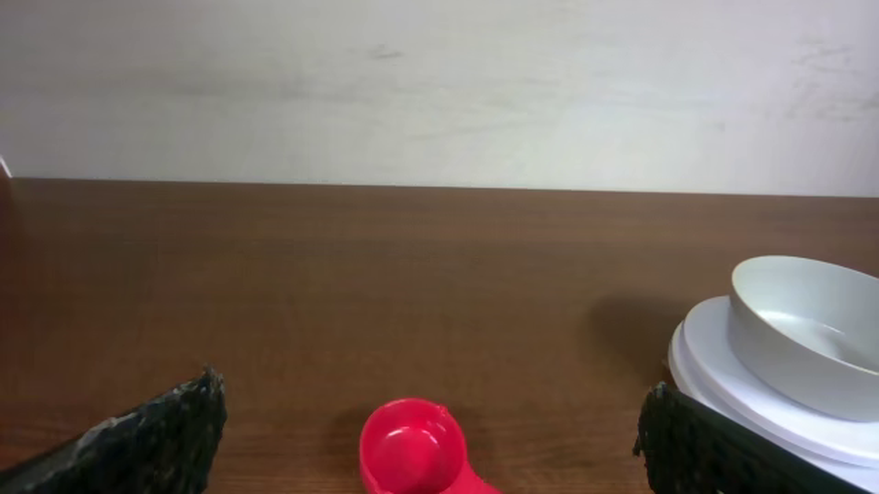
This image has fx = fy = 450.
> If the left half of the photo were blacked out, could you still see the bowl at pixel x=804, y=301?
yes
> If the bowl at pixel x=804, y=301 swapped spots with whatever lies at the centre of the frame, would the bowl at pixel x=804, y=301 head right or left?
left
